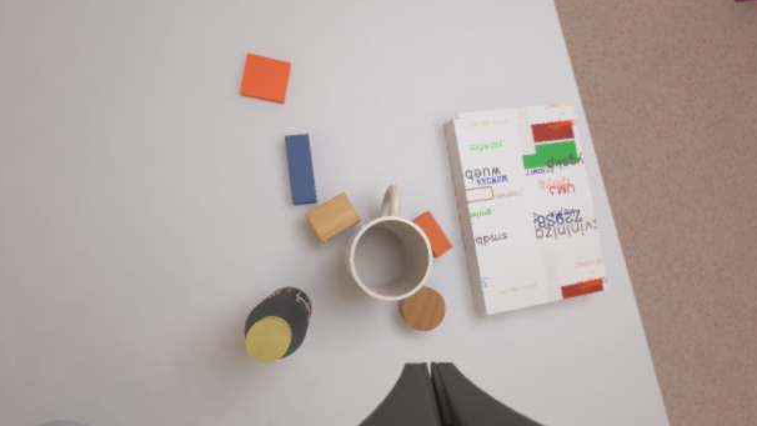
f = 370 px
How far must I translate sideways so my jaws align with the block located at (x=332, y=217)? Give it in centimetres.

About 6.5 centimetres to the left.

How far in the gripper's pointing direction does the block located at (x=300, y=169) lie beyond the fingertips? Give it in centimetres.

That'd be 31.1 centimetres.

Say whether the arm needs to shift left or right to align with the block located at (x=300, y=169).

Hmm, left.

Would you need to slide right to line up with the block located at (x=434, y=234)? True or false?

True

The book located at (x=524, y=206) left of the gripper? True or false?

False

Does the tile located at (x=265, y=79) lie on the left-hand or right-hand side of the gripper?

Left!

